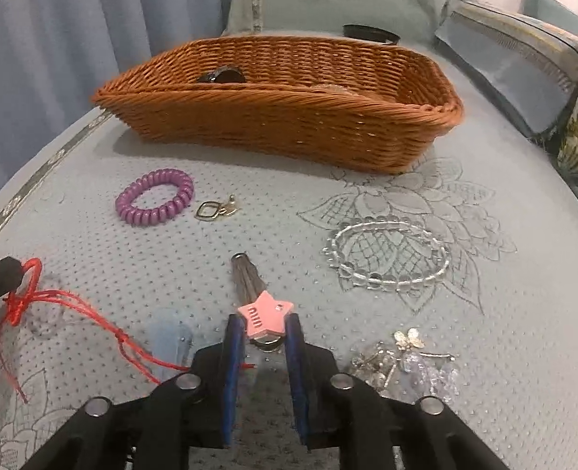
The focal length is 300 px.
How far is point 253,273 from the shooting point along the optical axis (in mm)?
146

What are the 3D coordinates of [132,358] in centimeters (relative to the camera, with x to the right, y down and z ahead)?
(-7.2, 5.7, 11.5)

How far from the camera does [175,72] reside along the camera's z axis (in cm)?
28.7

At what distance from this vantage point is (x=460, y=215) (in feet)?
0.579

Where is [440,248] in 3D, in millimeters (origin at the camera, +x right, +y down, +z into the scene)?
(89, 6, 157)

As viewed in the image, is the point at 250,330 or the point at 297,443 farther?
the point at 250,330

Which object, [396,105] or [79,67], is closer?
[396,105]

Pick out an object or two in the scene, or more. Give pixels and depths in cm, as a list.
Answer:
- star hair clip (261, 315): 12.2 cm

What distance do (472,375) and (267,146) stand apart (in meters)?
0.193

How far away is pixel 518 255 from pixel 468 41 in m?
0.751

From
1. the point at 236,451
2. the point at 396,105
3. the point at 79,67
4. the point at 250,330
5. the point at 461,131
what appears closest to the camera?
the point at 236,451

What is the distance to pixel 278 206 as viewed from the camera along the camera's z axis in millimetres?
180

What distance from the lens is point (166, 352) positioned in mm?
118

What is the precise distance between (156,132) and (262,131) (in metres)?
0.100

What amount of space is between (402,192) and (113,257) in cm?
19.1

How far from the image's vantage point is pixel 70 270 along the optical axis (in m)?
0.149

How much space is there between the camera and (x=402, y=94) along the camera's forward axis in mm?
266

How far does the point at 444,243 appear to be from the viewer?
159mm
